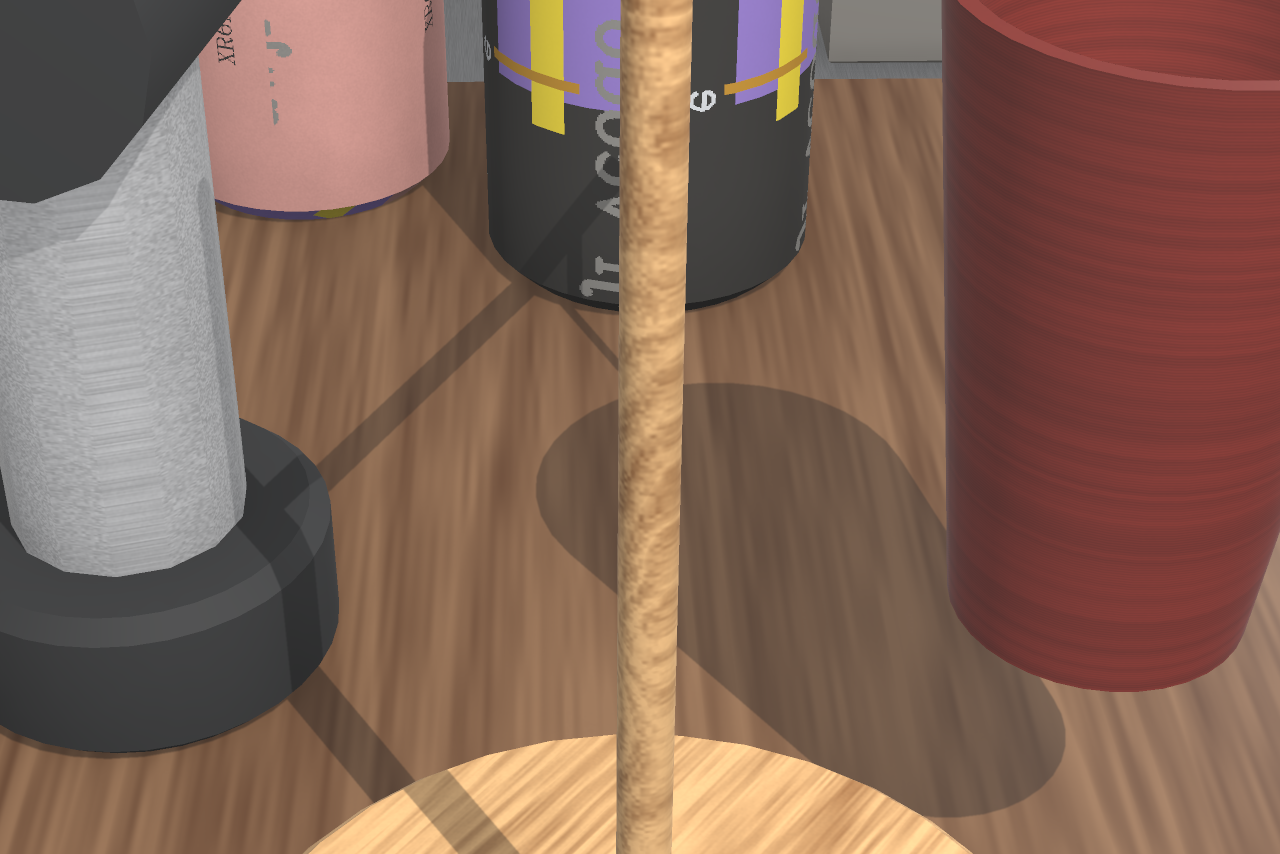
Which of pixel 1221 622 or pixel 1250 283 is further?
pixel 1221 622

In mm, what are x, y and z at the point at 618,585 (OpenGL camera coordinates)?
(-3, -23, -317)

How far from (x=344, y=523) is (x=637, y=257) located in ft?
0.793

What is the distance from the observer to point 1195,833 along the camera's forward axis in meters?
0.431

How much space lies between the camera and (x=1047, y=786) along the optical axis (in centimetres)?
44.1

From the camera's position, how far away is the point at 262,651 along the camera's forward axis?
1.454 ft

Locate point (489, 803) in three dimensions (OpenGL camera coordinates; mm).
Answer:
(-28, -71, -416)

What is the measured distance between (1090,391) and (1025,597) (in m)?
0.046

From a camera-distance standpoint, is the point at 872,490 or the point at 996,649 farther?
the point at 872,490

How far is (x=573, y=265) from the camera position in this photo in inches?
22.76

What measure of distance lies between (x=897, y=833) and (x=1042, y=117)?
15.8 centimetres

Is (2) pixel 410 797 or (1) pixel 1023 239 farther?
(2) pixel 410 797

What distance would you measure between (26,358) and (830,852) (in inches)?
6.85

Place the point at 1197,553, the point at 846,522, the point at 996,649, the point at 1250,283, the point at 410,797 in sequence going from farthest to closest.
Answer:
the point at 846,522 > the point at 410,797 > the point at 996,649 > the point at 1197,553 > the point at 1250,283

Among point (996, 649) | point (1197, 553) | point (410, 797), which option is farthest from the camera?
point (410, 797)

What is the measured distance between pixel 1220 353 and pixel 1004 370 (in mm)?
33

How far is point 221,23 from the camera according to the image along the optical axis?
0.398 m

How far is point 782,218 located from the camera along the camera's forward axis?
0.586 m

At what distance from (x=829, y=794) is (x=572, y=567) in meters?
0.101

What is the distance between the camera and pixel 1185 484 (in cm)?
33.7

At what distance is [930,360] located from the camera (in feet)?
1.871

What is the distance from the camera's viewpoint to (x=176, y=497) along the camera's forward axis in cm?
43.3

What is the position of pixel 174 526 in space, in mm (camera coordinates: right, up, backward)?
(-92, -20, -436)
